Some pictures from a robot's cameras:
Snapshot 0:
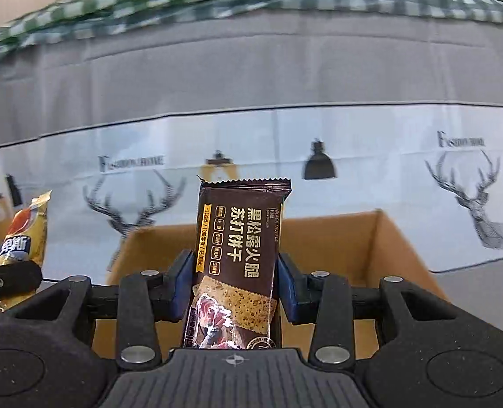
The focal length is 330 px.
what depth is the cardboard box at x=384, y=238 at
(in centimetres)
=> 34.6
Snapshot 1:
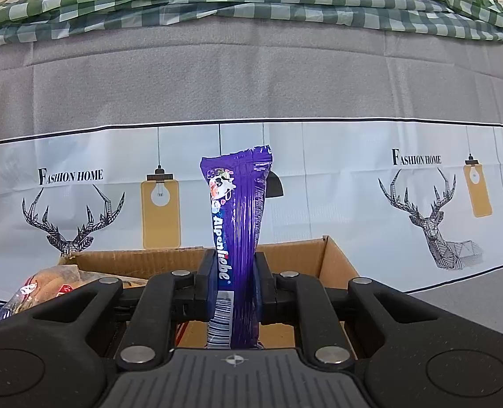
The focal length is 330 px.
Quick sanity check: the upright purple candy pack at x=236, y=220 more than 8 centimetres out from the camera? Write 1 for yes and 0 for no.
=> 1
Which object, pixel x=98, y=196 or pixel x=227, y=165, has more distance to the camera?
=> pixel x=98, y=196
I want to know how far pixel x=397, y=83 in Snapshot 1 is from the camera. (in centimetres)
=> 55.6
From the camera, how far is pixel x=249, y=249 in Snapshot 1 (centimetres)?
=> 13.9
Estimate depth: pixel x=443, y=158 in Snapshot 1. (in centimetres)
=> 57.6
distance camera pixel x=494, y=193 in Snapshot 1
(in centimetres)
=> 58.2
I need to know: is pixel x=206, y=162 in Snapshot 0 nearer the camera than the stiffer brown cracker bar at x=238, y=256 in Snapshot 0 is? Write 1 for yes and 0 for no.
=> 0
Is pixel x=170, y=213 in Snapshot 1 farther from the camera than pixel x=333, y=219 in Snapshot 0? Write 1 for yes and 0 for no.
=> 1
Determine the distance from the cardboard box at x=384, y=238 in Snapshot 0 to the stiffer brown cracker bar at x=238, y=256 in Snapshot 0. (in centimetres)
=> 25.9
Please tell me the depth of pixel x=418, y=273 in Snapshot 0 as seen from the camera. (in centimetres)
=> 27.2
